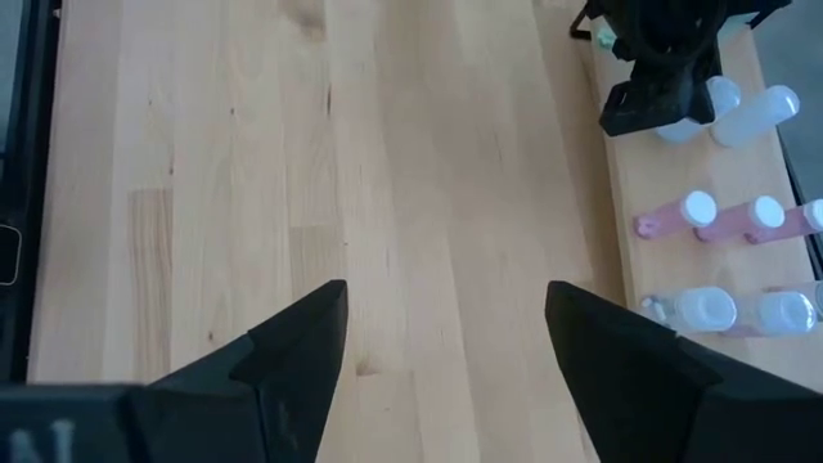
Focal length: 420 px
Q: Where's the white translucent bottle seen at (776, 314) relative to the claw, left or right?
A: I'm going with right.
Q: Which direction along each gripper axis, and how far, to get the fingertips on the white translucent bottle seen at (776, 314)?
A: It's 10.4 in right, 4.5 in down and 6.9 in forward in the gripper's frame.
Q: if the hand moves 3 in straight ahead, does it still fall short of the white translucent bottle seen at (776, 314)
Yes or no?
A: yes
